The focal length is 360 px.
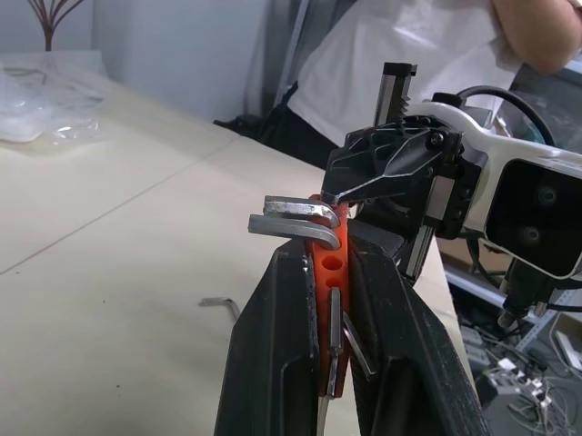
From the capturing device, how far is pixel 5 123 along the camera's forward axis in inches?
16.32

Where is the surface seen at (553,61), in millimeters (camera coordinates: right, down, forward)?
(483, -294, 653)

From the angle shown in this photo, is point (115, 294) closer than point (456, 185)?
No

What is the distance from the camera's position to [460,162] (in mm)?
148

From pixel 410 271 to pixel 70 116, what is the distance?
52.4 cm

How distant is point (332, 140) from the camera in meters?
0.798

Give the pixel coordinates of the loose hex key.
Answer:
(218, 302)

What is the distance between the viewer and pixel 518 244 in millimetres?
149

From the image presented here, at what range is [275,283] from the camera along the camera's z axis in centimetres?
6.9

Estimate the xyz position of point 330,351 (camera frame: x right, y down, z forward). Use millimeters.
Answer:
(8, 25, 69)

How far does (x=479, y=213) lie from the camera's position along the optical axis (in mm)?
151

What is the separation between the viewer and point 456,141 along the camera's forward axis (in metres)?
0.143

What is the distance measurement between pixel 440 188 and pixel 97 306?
0.788 feet

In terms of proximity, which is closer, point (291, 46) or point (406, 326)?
point (406, 326)

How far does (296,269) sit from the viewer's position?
0.072 metres

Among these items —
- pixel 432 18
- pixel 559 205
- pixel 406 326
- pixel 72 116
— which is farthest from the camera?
pixel 432 18

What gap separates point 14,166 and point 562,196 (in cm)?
46.8

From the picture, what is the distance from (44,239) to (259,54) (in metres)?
0.974
